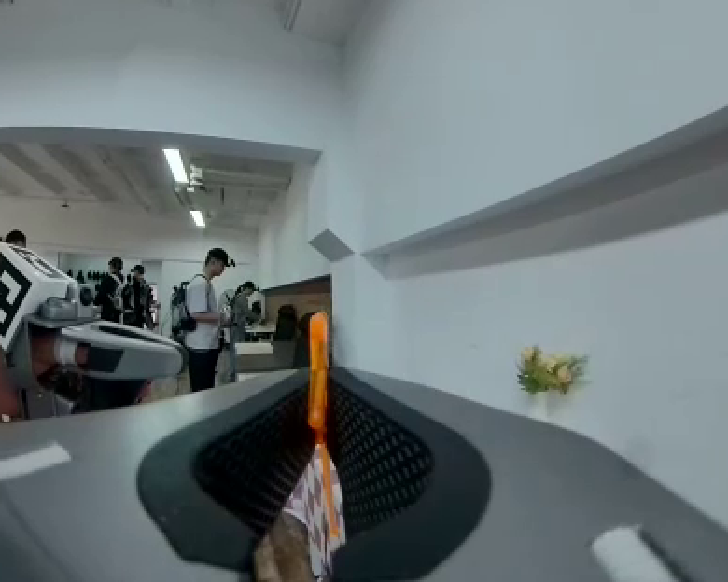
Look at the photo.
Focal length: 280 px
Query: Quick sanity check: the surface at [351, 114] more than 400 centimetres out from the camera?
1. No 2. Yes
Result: 1.
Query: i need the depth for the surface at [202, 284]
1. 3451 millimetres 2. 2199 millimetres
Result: 2.
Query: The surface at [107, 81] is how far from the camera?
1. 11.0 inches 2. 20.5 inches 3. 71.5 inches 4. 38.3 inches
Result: 4.
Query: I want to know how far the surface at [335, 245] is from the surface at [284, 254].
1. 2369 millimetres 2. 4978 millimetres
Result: 1.
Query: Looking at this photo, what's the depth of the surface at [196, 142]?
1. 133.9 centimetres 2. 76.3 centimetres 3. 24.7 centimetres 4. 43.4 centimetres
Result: 1.
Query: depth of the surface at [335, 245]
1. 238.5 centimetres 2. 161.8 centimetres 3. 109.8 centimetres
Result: 2.
